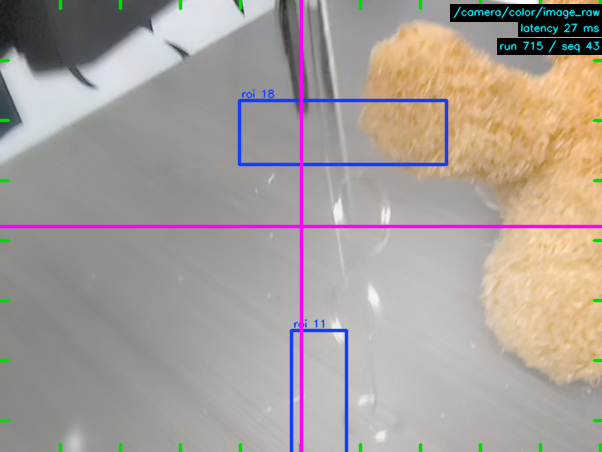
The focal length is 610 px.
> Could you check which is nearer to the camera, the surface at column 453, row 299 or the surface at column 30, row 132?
The surface at column 453, row 299
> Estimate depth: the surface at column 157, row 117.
60.4 cm
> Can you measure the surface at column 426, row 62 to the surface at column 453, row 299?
14.8 cm
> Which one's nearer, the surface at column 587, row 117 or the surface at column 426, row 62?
The surface at column 426, row 62
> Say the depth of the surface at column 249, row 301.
40.4 cm
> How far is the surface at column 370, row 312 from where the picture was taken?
38.5 cm
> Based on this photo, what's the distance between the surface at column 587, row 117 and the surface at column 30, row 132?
55.6 cm
